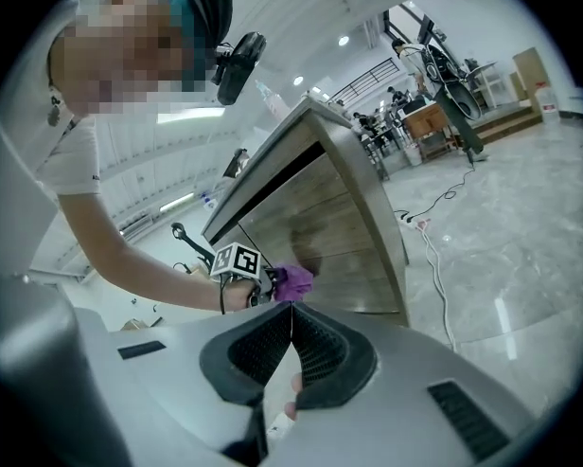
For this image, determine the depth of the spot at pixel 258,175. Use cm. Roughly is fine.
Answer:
Around 31 centimeters.
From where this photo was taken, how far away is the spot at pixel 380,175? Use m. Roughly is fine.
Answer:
Around 2.20 meters.
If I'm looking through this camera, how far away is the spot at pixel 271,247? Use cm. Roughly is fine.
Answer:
Around 45 centimeters.
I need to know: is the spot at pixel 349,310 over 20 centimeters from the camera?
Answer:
Yes.
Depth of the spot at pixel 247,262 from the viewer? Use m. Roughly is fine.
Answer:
Around 0.28 meters.
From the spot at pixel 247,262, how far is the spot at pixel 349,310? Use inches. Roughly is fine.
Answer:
Around 15 inches.
